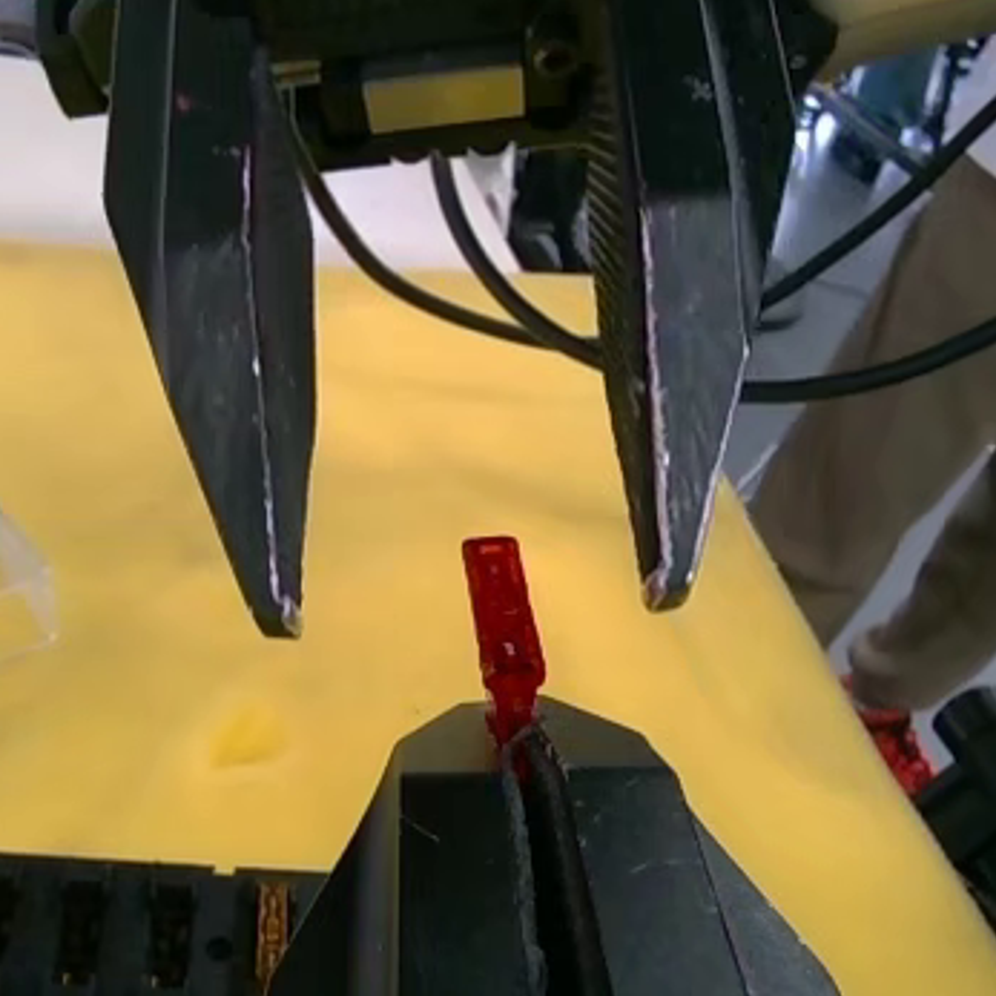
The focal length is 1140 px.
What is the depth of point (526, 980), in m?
0.06
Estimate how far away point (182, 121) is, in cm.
9.8
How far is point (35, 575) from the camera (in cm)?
27.1
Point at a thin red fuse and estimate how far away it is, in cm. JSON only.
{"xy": [503, 630], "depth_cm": 8.4}
